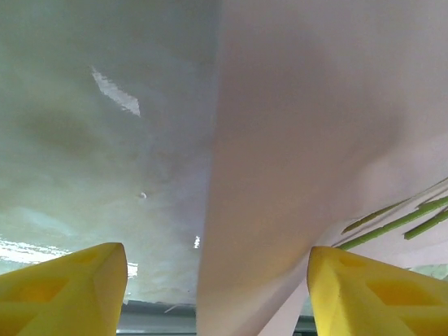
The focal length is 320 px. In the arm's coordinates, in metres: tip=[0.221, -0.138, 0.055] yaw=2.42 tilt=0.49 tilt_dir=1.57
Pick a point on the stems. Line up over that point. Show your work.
Stems: at (411, 216)
Where the gripper would land: (179, 153)
Gap right in the image ≈ 0.150 m
Gap up in the image ≈ -0.101 m
Image right, in the arm's axes = (cos(yaw), sin(yaw)) = (cos(2.42), sin(2.42)) = (-0.751, 0.661)
Image up, in the arm's axes = (-sin(yaw), cos(yaw)) = (-0.661, -0.751)
Move = gap right · image right + gap up · image up = 0.150 · (-0.751, 0.661) + (-0.101) · (-0.661, -0.751) = (-0.046, 0.175) m
Goal = tip + move = (0.221, -0.138) + (-0.046, 0.175) = (0.175, 0.037) m
Distance to move = √((-0.046)² + 0.175²) = 0.181 m
Lined up already (within 0.02 m)? 0.181 ≥ 0.02, so no
